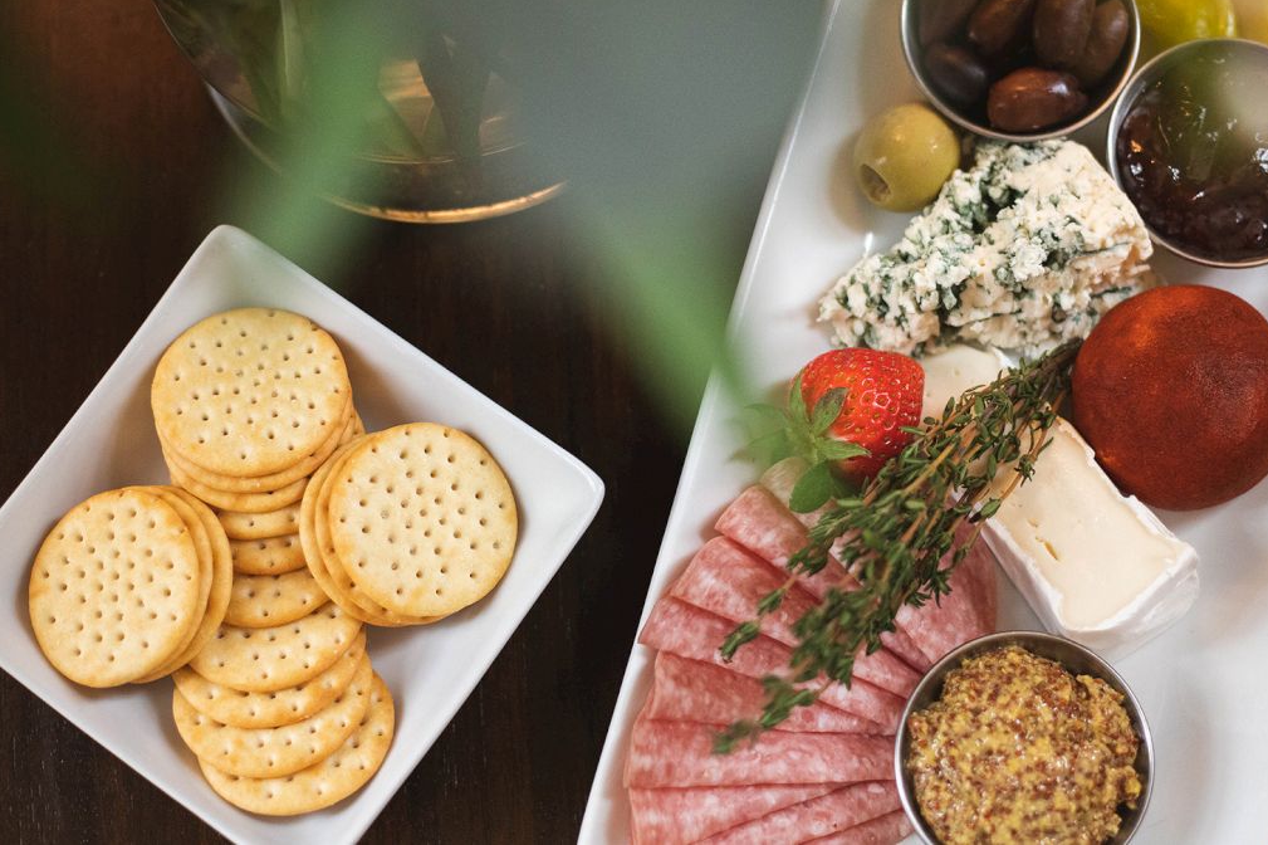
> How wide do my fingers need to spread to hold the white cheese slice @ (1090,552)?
37 millimetres
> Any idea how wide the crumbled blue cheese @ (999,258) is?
54 millimetres
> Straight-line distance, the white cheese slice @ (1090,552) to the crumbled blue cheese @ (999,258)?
77 millimetres
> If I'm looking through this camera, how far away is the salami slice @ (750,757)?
505 millimetres
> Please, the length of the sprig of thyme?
128 millimetres
